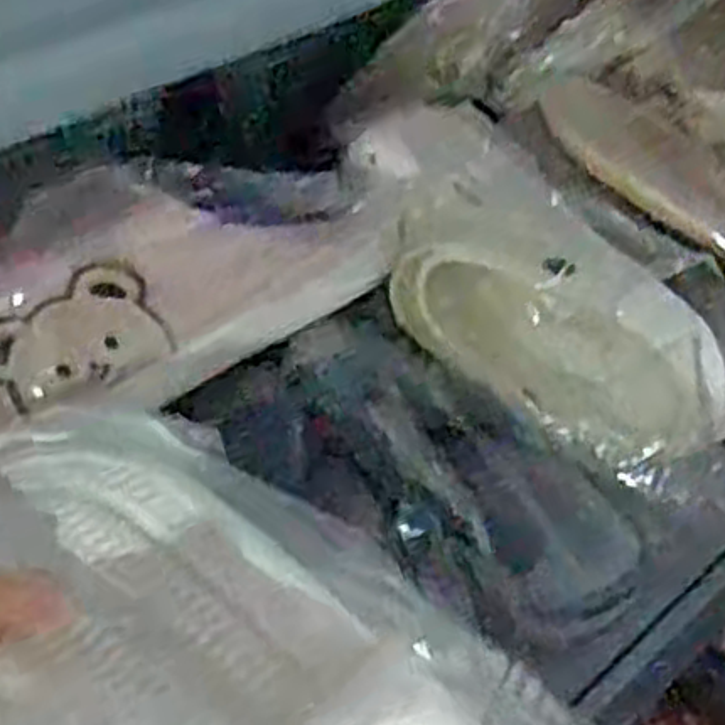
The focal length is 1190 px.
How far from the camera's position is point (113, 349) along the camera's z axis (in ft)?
1.749

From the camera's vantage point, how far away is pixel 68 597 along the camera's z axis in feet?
1.296

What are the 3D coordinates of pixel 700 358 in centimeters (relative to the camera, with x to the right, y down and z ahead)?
(15.9, -0.2, 54.9)

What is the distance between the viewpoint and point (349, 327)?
563 millimetres

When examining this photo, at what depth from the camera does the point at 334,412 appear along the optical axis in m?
0.536

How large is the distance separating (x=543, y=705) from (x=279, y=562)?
11.2cm

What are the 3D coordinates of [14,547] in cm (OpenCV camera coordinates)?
(-11.6, 6.2, 41.0)

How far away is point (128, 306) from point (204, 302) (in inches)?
1.30

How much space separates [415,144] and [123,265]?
0.165m

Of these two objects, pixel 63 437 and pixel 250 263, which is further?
pixel 250 263

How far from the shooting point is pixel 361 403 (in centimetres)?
54.2

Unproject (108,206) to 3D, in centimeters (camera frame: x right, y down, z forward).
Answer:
(-11.3, -7.0, 55.1)

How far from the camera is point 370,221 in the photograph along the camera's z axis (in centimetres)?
59.0

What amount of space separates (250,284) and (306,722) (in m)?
0.249

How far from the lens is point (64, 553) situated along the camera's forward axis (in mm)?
410

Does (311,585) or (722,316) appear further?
(722,316)

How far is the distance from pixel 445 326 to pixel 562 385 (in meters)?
0.064

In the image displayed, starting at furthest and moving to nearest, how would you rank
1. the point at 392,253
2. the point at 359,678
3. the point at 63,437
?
the point at 392,253 > the point at 63,437 > the point at 359,678

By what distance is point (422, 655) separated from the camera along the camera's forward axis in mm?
374

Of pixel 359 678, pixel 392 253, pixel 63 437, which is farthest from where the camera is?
pixel 392 253

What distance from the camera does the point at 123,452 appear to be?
0.448m

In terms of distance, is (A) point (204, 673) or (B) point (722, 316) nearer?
(A) point (204, 673)

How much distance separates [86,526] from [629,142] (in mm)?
358
